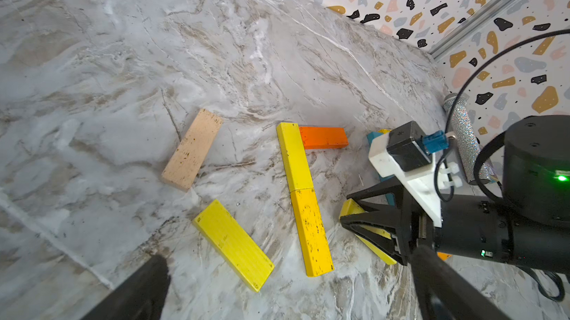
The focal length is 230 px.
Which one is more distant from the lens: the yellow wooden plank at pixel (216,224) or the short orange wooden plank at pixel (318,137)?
The short orange wooden plank
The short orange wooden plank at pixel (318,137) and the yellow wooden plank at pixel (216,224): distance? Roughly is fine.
Approx. 0.18 m
